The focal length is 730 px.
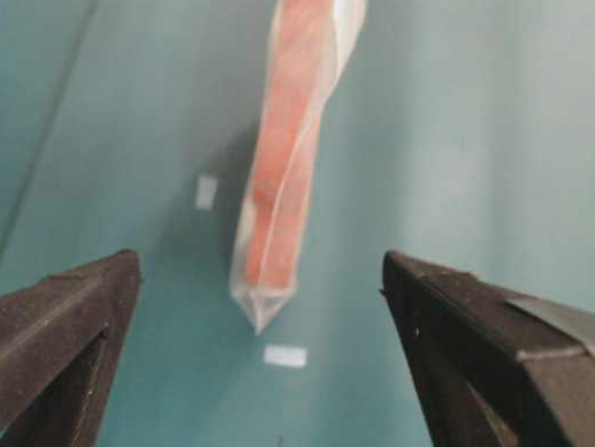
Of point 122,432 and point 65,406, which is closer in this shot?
point 65,406

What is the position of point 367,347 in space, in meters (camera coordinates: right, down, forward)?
(0.031, 0.054, 0.322)

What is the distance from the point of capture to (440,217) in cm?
35.9

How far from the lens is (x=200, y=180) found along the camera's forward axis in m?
0.358

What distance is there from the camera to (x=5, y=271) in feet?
1.056

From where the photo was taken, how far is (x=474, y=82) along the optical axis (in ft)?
1.332

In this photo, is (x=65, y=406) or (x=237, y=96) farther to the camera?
(x=237, y=96)

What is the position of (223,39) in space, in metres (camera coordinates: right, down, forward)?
(-0.040, -0.101, 0.402)

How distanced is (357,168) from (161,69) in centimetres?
11.7

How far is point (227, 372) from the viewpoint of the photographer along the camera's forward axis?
12.20 inches

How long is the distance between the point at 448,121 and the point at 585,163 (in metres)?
0.074

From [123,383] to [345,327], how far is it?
0.323 ft

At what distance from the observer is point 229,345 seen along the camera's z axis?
1.039 ft

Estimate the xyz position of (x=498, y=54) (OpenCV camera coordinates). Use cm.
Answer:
(11.5, -9.6, 41.8)

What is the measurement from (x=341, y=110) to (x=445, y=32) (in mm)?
88

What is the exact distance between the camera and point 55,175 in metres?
0.348

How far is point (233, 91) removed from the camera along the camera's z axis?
1.270 ft

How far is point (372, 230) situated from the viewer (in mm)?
352

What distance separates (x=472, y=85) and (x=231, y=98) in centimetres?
13.2

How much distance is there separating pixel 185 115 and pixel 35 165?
78 millimetres
